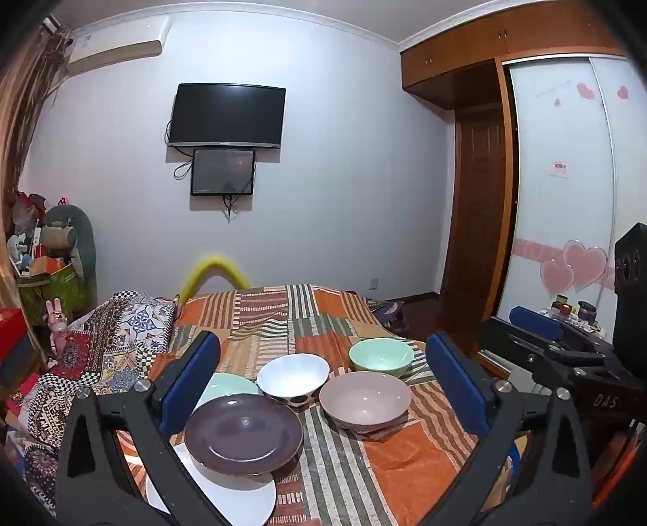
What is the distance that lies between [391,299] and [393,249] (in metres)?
0.484

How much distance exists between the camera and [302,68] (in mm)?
1415

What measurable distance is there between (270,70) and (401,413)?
1941 millimetres

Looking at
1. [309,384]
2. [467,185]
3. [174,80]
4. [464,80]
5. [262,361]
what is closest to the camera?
[309,384]

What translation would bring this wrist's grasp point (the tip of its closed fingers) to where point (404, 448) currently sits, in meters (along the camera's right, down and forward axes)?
(0.125, 0.257, 0.162)

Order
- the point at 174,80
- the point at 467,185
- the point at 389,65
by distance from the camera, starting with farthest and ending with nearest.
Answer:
the point at 467,185 > the point at 389,65 > the point at 174,80

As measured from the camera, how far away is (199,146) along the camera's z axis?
1.272 metres

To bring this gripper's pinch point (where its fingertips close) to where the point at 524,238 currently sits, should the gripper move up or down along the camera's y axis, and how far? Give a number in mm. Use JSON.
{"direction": "up", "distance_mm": 166}

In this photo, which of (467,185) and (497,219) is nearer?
(497,219)

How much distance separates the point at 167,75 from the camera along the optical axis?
3.463 ft

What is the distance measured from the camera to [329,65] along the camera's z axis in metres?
1.481

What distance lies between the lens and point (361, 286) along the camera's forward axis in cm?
209.7

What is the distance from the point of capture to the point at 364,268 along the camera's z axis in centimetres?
206.3

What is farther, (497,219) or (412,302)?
(412,302)

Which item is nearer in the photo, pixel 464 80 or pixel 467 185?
pixel 464 80

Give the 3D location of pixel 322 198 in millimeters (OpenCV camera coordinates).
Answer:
(-17, -451, 1752)

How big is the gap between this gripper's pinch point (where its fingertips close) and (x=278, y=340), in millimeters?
583

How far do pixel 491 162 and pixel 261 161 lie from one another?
6.301 ft

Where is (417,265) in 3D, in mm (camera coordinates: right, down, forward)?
(922, 40, 2335)

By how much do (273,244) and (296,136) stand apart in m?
0.768

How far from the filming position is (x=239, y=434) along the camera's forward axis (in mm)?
319

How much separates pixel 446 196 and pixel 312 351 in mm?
2290

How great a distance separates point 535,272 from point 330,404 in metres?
1.327

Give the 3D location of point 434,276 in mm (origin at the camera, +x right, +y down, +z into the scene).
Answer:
(1179, 165, 2491)

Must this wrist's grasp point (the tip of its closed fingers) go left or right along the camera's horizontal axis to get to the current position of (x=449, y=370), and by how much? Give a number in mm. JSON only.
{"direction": "right", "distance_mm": 53}

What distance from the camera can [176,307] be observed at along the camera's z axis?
0.809m

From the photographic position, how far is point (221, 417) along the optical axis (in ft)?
1.129
